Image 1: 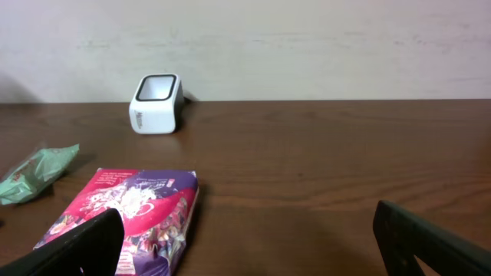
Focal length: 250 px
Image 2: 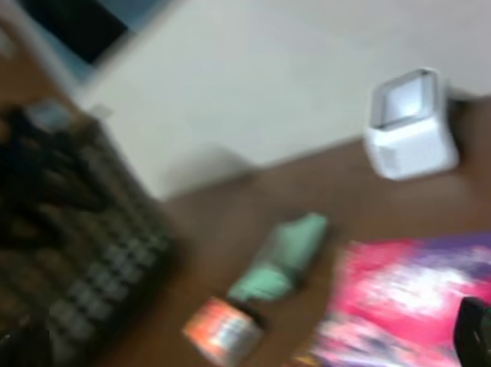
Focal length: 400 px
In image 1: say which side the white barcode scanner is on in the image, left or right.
left
